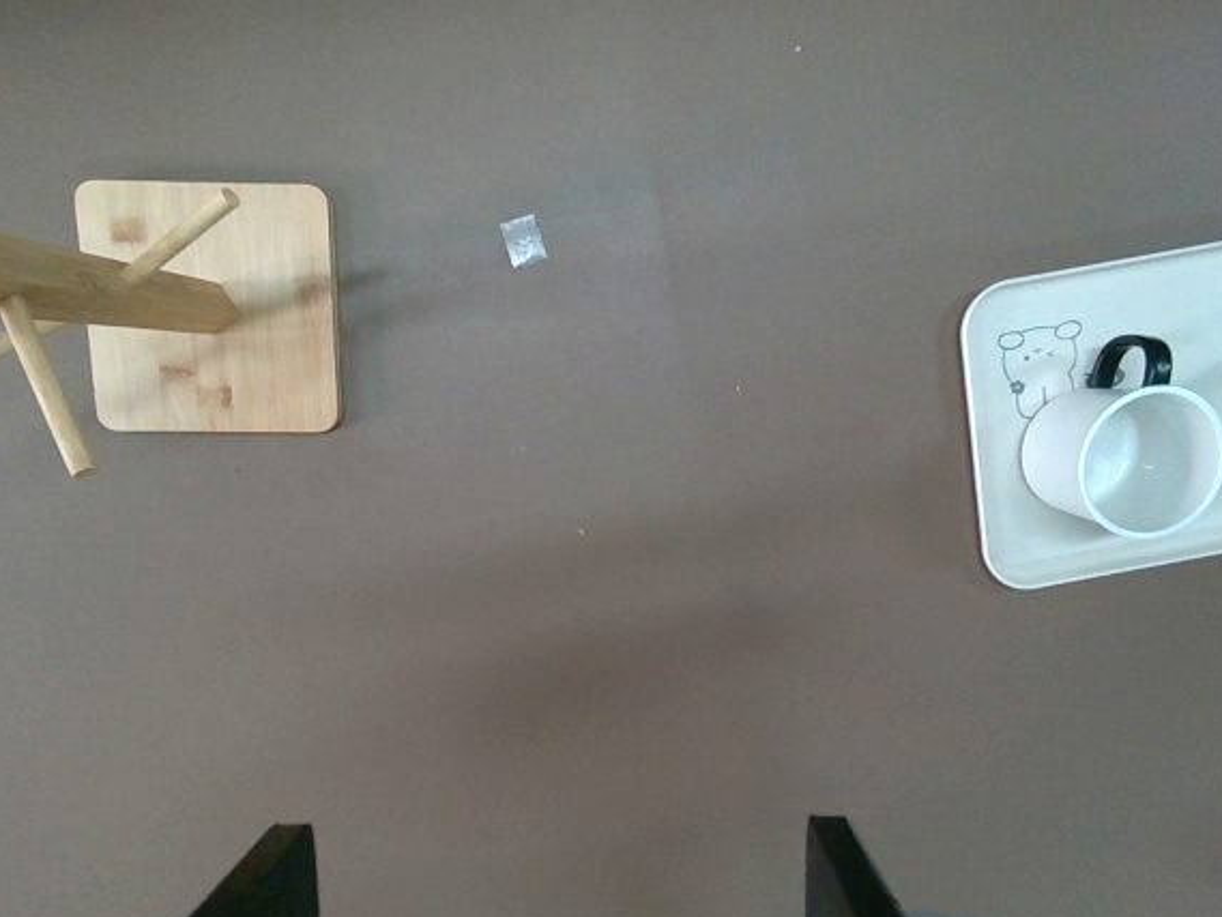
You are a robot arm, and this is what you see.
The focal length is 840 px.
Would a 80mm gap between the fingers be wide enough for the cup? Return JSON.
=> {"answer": false}
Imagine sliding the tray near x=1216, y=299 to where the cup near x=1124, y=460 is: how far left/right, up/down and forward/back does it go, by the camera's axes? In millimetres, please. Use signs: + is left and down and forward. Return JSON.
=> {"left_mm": 53, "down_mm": 111, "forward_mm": 20}
